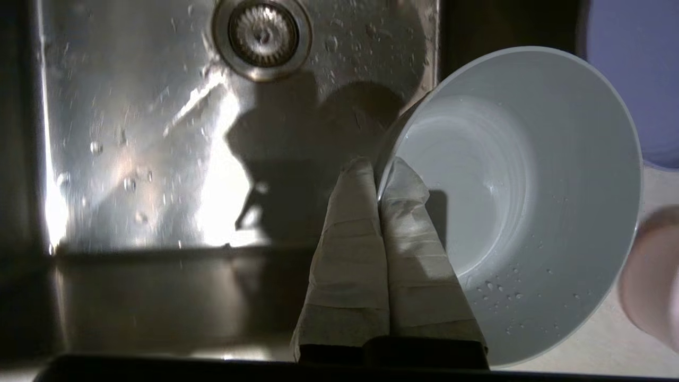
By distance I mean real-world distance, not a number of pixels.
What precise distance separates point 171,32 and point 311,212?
0.270 metres

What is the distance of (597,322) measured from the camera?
0.994ft

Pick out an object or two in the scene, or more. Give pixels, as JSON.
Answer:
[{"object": "small pale blue-white bowl", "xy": [525, 191]}]

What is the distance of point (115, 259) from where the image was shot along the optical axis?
38.7 centimetres

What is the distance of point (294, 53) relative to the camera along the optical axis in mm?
429

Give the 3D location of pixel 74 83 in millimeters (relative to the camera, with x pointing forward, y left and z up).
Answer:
(370, 293, 120)

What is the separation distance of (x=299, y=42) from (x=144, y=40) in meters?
0.178

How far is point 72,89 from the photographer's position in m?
0.370

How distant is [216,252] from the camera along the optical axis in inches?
16.35

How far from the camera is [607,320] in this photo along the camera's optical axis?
30.4 cm

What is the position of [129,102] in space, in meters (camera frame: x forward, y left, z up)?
(0.386, 0.242, 0.103)

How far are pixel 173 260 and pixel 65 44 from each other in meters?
0.263

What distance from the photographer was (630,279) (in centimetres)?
28.9

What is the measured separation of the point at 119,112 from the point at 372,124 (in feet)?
1.002

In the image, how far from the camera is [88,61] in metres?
0.371
